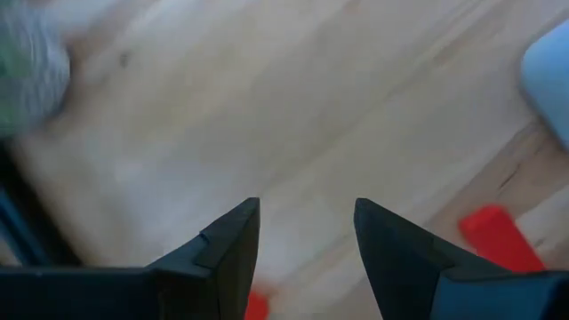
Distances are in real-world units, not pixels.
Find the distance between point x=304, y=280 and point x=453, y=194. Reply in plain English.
Measured in 3D, the distance from point x=304, y=280 to point x=453, y=194 is 0.11 m.

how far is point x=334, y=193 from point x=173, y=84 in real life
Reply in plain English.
The distance from point x=173, y=84 to point x=334, y=193 is 0.14 m.

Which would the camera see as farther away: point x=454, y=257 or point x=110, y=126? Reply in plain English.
Comparing point x=110, y=126 and point x=454, y=257, the more distant object is point x=110, y=126.

